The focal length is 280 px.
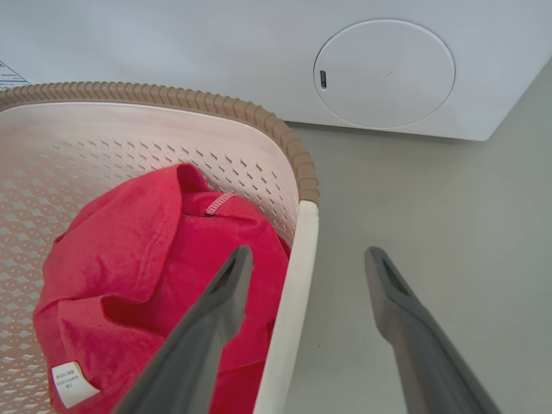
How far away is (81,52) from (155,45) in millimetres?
91

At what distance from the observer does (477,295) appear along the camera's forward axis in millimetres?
240

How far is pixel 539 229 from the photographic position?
9.58 inches

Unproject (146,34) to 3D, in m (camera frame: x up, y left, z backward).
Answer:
(0.143, 0.107, -0.241)

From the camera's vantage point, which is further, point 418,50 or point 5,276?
point 5,276

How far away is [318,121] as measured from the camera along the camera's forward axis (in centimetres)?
30.3

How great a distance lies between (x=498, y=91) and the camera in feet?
0.671

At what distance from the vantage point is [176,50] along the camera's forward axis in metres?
0.252

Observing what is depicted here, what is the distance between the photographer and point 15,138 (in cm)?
23.6

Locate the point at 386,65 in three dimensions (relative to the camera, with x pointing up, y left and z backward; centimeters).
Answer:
(11.0, -8.7, -21.2)

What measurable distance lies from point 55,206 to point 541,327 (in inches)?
17.98

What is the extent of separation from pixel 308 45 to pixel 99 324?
0.253 meters

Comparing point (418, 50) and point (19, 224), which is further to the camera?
point (19, 224)

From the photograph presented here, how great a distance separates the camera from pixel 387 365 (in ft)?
0.790

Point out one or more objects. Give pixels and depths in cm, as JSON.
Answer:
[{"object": "white washer", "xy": [223, 46], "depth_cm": 23.4}, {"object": "round cover", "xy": [384, 75], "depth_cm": 22.1}]

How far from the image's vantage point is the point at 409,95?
0.768 feet

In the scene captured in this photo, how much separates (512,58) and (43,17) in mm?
372
